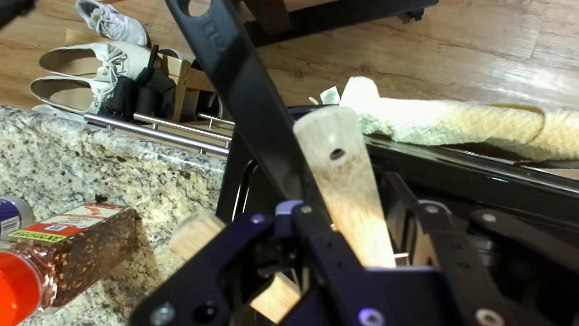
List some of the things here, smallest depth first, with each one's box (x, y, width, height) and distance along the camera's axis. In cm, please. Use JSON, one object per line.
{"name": "wooden utensil", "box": [293, 106, 103, 162], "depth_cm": 14.1}
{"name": "red pepper flakes bottle", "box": [0, 204, 136, 122], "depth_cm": 24.5}
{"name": "yellow towel", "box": [340, 77, 239, 83], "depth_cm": 32.5}
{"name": "white purple bottle", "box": [0, 195, 33, 41], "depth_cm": 34.9}
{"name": "metal shoe rack", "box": [84, 113, 151, 44], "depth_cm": 55.1}
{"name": "white sneaker", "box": [39, 41, 112, 45], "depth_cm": 68.0}
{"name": "white sneaker", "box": [30, 76, 84, 39], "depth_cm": 71.5}
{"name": "white sneaker", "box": [31, 104, 57, 20], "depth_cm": 72.4}
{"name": "white sneaker", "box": [75, 0, 74, 46], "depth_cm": 106.4}

